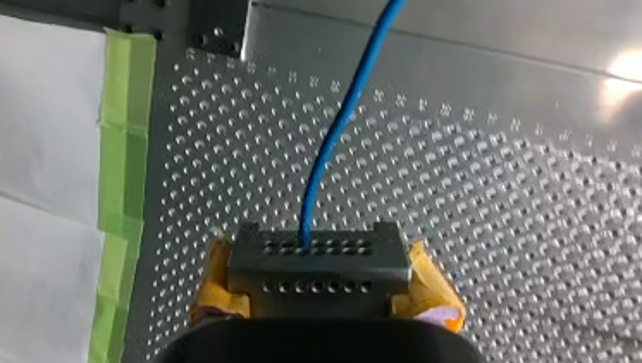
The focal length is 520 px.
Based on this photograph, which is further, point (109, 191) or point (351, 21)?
point (109, 191)

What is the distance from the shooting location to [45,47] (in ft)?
1.670

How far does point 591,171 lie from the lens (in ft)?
1.486

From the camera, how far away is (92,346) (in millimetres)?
617

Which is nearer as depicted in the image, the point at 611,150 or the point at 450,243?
the point at 611,150

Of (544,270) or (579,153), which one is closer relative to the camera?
(579,153)

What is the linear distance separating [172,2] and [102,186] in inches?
8.15

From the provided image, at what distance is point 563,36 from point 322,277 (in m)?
0.390

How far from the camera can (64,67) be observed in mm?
512

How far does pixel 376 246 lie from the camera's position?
0.123m

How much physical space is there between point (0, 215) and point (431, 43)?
19.83 inches

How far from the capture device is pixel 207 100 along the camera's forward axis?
1.625 ft

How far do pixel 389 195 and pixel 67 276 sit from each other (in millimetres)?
384

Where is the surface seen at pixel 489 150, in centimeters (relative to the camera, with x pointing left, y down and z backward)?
(-14.9, -2.7, -46.3)

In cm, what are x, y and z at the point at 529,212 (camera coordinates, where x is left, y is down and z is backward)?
(-18.8, 2.8, -47.3)

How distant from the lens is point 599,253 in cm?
47.4

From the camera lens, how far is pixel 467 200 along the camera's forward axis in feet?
1.572

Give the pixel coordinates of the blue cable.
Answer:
(346,116)
